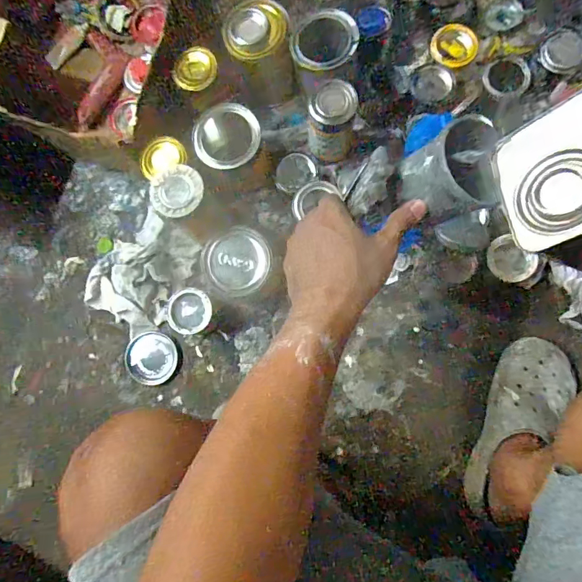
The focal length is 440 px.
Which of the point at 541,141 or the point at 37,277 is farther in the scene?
the point at 37,277

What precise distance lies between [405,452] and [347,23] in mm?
680

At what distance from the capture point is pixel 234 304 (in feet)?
2.576

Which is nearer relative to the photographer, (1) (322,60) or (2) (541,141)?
(2) (541,141)

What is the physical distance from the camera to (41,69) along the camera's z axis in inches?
31.07

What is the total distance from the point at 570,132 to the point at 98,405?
781 mm

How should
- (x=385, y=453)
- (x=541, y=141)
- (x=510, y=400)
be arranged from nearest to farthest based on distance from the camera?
(x=541, y=141) < (x=510, y=400) < (x=385, y=453)

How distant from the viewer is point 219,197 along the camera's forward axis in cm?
75.0

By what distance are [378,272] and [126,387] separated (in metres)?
0.591

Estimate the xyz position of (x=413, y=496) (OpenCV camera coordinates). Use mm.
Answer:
(195, 326, 707)

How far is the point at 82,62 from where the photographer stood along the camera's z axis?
0.831 meters

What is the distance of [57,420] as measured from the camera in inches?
31.25

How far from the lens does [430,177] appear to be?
0.398 metres

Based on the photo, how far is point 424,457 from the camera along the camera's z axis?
72.0cm

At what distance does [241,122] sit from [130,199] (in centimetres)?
27.3

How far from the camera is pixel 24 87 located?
768 millimetres

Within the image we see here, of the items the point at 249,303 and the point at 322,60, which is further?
the point at 249,303

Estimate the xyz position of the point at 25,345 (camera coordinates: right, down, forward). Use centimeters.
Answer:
(-47.4, 9.8, 79.5)

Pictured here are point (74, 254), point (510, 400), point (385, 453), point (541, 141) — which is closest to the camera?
point (541, 141)

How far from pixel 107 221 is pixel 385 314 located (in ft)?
1.756

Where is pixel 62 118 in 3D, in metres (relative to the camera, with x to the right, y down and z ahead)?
(-0.418, -0.317, 0.814)

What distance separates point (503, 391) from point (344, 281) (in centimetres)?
46.4

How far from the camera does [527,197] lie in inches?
13.75
